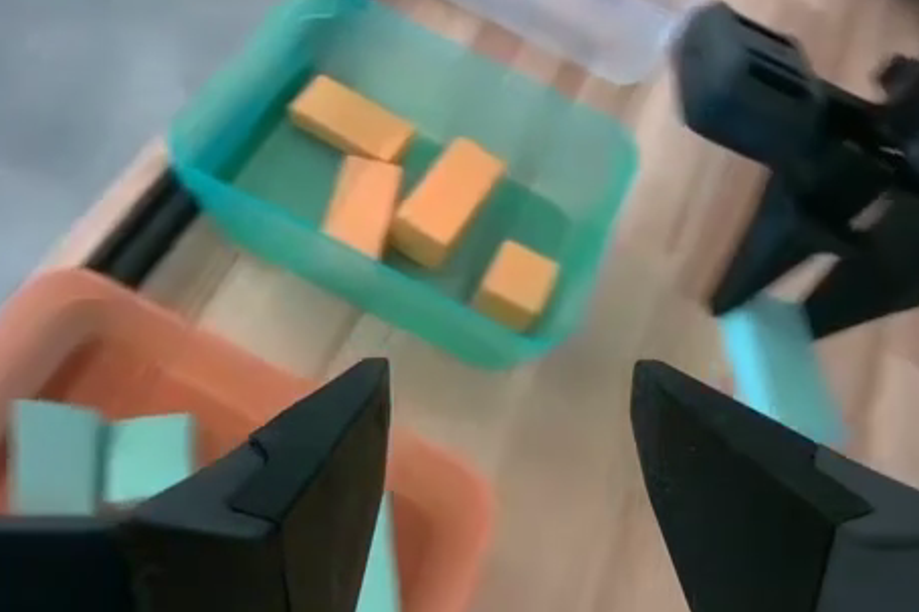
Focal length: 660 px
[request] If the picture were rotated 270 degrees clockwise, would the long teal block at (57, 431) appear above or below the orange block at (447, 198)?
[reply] below
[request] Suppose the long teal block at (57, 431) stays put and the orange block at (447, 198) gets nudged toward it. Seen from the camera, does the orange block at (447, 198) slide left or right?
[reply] left
